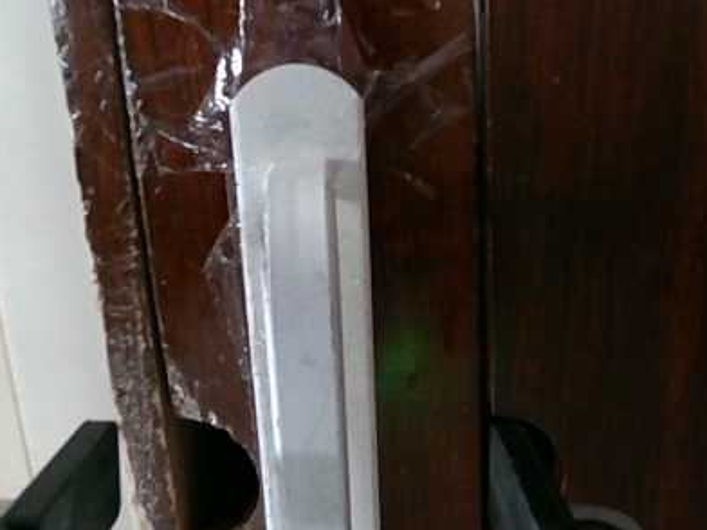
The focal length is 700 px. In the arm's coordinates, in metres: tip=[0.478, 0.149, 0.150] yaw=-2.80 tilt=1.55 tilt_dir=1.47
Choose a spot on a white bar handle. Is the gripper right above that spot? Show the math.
White bar handle: at (305, 368)
Spot straight below the gripper: (353, 402)
Offset right in the picture ≈ -0.007 m
Offset up in the picture ≈ 0.024 m
Picture right, in the arm's axes = (cos(yaw), sin(yaw)) = (cos(-2.80), sin(-2.80)) = (-0.942, -0.335)
Picture up, in the arm's axes = (-sin(yaw), cos(yaw)) = (0.335, -0.942)
Move = offset right × picture right + offset up × picture up = -0.007 × (-0.942, -0.335) + 0.024 × (0.335, -0.942) = (0.015, -0.020) m
Target = tip + move = (0.478, 0.149) + (0.015, -0.020) = (0.493, 0.129) m
Distance to move = √(0.015² + (-0.020)²) = 0.025 m
Lined up (within 0.02 m)? 0.025 ≥ 0.02, so no
